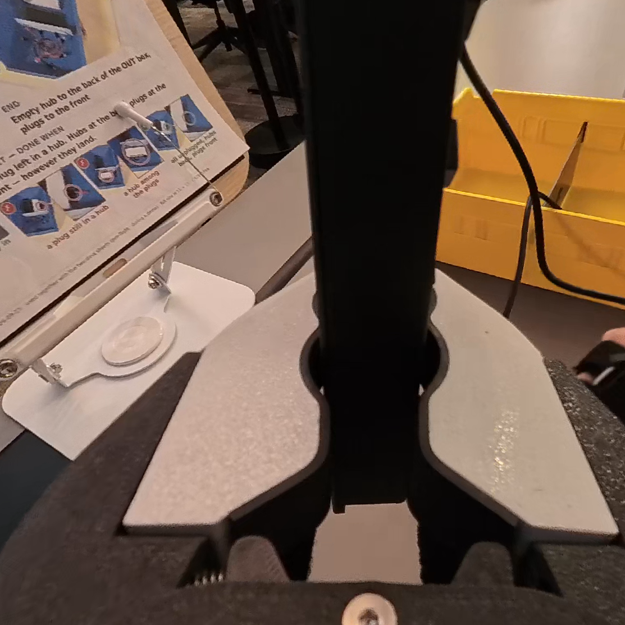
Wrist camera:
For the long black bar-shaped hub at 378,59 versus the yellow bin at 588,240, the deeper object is the yellow bin.
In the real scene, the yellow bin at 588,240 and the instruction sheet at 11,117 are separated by 16.9 inches, point to point.
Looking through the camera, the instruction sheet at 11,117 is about 12.6 inches away.
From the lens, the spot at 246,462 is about 2.9 inches away.
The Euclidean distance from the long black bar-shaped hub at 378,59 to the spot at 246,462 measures 2.4 inches.
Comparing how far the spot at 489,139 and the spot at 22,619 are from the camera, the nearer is the spot at 22,619.
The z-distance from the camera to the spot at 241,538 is 2.6 inches.
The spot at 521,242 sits 15.2 inches from the camera.
